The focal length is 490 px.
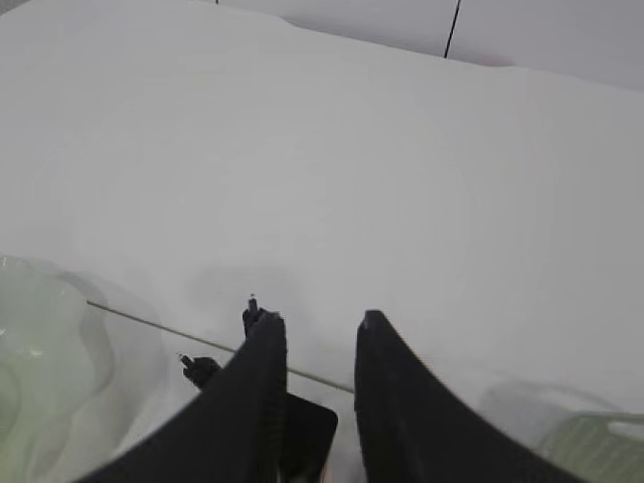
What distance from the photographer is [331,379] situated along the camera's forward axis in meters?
0.40

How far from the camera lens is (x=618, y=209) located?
550 mm

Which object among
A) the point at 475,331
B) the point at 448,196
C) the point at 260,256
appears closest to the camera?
the point at 475,331

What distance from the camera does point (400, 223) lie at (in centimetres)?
52.0

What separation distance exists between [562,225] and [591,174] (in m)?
0.11

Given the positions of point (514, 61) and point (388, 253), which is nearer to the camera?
point (388, 253)

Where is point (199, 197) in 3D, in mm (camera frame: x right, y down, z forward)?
(-134, -26, 532)

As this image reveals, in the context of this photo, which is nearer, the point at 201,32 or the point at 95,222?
the point at 95,222

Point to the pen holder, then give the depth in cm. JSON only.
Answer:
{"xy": [314, 434], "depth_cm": 27.1}

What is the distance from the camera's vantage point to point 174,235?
19.39 inches

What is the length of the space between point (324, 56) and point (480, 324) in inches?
19.20

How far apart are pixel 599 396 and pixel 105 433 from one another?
0.38 m

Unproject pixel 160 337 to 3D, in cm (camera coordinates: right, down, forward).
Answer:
(-13.7, 9.7, 41.5)

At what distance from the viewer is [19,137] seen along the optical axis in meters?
0.59

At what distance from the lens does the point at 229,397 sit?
80 mm

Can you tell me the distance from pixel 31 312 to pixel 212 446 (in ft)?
1.28

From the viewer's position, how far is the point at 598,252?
1.658ft

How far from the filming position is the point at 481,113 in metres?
0.67
